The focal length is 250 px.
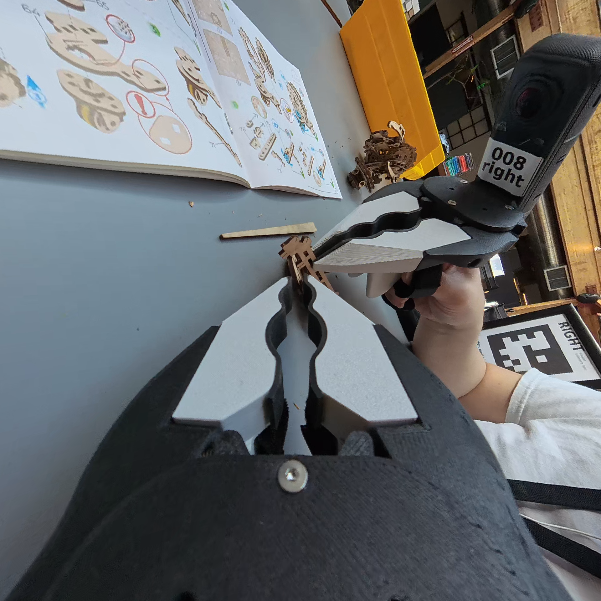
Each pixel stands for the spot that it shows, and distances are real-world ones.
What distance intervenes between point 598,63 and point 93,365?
0.830ft

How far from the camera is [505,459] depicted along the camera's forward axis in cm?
24.9

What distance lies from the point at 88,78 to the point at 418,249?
0.167 m

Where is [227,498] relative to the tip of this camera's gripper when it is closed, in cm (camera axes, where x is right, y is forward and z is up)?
(-1.3, -10.6, -5.1)

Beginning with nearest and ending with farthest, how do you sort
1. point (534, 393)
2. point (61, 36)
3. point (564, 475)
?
point (61, 36), point (564, 475), point (534, 393)

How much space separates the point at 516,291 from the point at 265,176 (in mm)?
6076

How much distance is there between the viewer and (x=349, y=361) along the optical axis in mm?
80

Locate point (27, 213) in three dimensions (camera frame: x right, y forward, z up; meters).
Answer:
(-0.084, 0.077, 0.027)

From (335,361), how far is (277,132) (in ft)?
0.623

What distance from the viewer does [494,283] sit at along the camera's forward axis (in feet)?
12.451

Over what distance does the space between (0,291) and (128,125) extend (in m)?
0.074

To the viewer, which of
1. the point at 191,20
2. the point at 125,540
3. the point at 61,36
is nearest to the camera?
the point at 125,540

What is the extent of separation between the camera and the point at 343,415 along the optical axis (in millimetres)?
67

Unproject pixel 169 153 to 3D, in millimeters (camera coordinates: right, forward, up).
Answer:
(-57, 110, 64)

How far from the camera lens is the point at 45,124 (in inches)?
3.18

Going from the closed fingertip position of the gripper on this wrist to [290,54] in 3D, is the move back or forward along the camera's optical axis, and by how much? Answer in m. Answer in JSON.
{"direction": "forward", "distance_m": 0.115}

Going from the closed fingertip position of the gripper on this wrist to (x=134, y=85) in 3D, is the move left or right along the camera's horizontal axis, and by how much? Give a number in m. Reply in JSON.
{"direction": "left", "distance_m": 0.068}

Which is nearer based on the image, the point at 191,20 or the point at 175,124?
the point at 175,124

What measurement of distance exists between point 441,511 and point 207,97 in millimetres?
190

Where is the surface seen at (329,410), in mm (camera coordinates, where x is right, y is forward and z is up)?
(8, 69, -30)

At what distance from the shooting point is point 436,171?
5.286 ft

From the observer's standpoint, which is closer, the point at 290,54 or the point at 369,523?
the point at 369,523

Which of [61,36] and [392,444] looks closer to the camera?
[392,444]

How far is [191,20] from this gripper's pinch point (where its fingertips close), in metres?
0.170

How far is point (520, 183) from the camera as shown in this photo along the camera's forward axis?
17.7cm

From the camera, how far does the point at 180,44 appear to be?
12.9 centimetres

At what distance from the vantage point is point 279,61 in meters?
0.238
